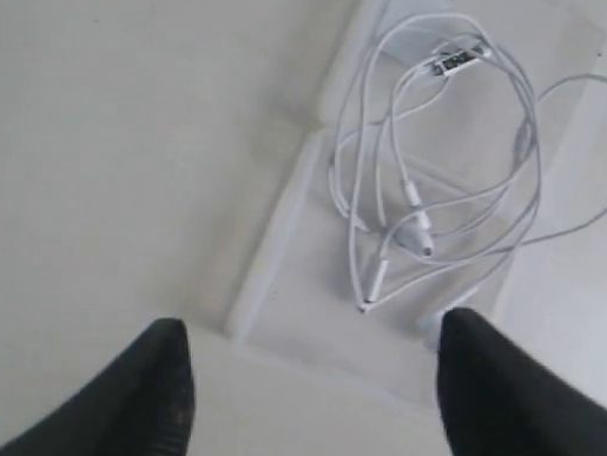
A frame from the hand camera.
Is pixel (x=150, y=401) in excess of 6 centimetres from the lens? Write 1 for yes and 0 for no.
1
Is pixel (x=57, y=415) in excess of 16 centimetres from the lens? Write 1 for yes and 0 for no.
0
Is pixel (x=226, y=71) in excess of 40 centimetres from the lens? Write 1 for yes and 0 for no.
0
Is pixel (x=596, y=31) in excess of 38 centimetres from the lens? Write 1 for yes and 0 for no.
0
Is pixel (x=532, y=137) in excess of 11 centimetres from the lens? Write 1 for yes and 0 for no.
1
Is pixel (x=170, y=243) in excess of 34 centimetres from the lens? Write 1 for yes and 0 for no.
0
